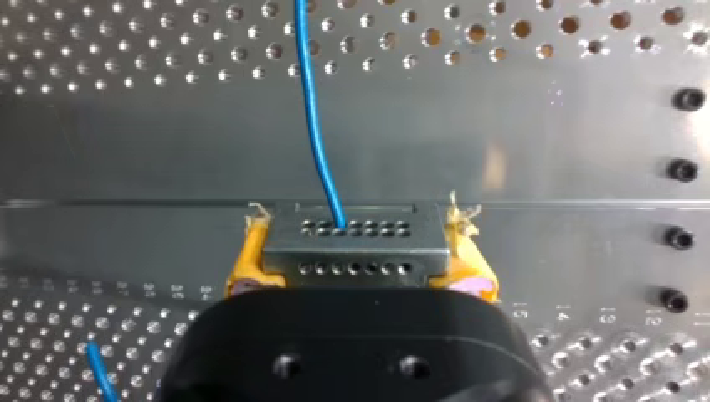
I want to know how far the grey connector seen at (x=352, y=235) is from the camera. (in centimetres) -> Close to 12.0 cm.
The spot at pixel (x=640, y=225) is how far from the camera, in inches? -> About 9.1 in from the camera.
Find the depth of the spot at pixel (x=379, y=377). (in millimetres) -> Roughly 70 mm from the viewpoint.
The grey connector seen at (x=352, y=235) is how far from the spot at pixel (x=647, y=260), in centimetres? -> Best guess: 18.0 cm.
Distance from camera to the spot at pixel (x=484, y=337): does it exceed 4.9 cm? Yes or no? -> Yes
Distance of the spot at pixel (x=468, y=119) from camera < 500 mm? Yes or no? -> Yes
